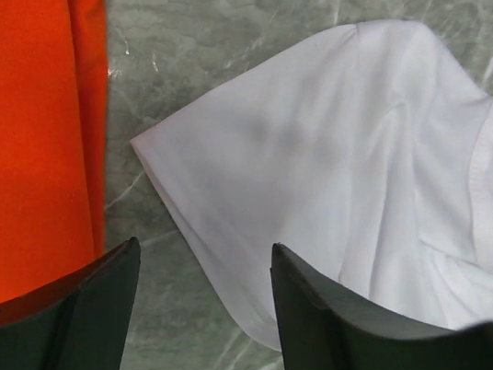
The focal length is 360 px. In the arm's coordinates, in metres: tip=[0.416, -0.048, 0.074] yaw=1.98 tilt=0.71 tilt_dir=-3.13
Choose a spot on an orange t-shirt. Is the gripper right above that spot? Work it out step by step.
Orange t-shirt: pixel (16, 57)
Where the gripper would land: (175, 215)
Error right in the picture: about -0.068 m
Error up in the picture: about 0.075 m
Picture right, in the arm's axes = (cos(yaw), sin(yaw)) = (cos(1.98), sin(1.98)) = (-0.398, 0.917)
Picture up, in the arm's axes = (-sin(yaw), cos(yaw)) = (-0.917, -0.398)
Move = error right * picture right + error up * picture up = -0.068 * (-0.398, 0.917) + 0.075 * (-0.917, -0.398) = (-0.042, -0.092) m
Target = tip + move = (0.416, -0.048) + (-0.042, -0.092) = (0.374, -0.140) m
Length of the move = sqrt((-0.042)^2 + (-0.092)^2) = 0.101 m
Lined up (within 0.02 m)? 0.101 >= 0.02, so no
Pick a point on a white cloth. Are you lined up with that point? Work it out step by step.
White cloth: pixel (355, 150)
Where the gripper would land: (175, 215)
Error right in the picture: about 0.114 m
Error up in the picture: about 0.034 m
Picture right, in the arm's axes = (cos(yaw), sin(yaw)) = (cos(1.98), sin(1.98)) = (-0.398, 0.917)
Picture up, in the arm's axes = (-sin(yaw), cos(yaw)) = (-0.917, -0.398)
Move = error right * picture right + error up * picture up = 0.114 * (-0.398, 0.917) + 0.034 * (-0.917, -0.398) = (-0.077, 0.091) m
Target = tip + move = (0.416, -0.048) + (-0.077, 0.091) = (0.339, 0.043) m
Length of the move = sqrt((-0.077)^2 + 0.091^2) = 0.119 m
Lined up (within 0.02 m)? 0.119 >= 0.02, so no
